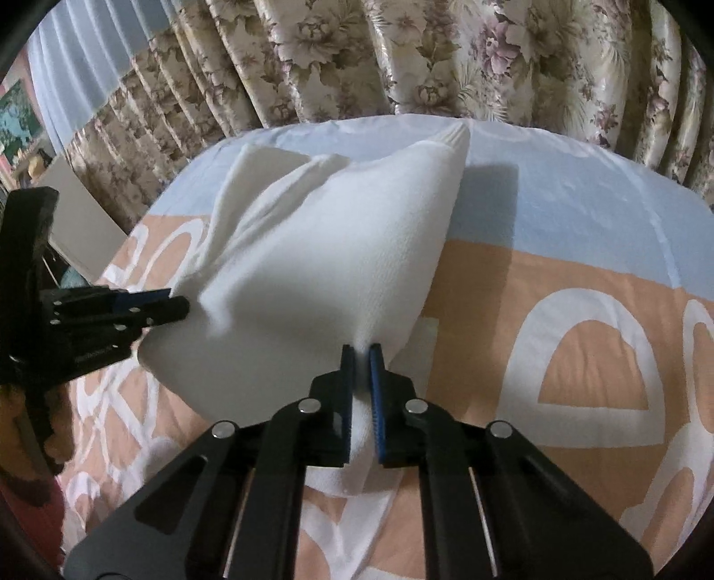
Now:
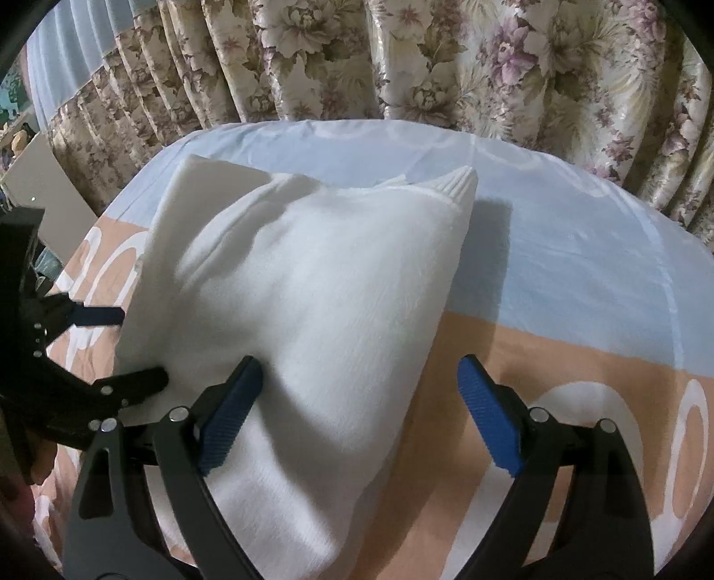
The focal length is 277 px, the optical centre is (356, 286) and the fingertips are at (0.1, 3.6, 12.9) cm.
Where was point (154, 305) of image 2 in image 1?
[222, 258]
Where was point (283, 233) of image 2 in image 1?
[326, 193]
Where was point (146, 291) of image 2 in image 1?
[216, 248]
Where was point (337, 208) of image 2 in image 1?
[365, 172]
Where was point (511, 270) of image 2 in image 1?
[510, 212]
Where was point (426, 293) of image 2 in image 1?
[433, 206]
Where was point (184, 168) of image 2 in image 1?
[246, 152]
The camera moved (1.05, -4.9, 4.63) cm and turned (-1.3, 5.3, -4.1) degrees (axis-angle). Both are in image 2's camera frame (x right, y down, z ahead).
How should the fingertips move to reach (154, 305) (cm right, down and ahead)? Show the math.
In image 1: (222, 258)
Lens distortion: too large to triangulate
Estimated depth ≈ 13.1 cm
Right of the camera ≈ -12.0 cm
Down from the camera ≈ 1.2 cm
From the fingertips = (right, down, depth) − fingertips = (-12.0, 1.2, 13.1) − (0.1, 3.6, 12.9) = (-12.1, -2.4, 0.2) cm
If I closed now, would that point be between the fingertips? no
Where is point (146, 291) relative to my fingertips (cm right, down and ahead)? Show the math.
In image 1: (216, 248)
Lens distortion: too large to triangulate
Estimated depth ≈ 12.8 cm
Right of the camera ≈ -12.4 cm
Down from the camera ≈ 0.3 cm
From the fingertips = (right, down, depth) − fingertips = (-12.4, 0.3, 12.8) − (0.1, 3.6, 12.9) = (-12.5, -3.3, -0.1) cm
If I closed now, would that point be between the fingertips? no
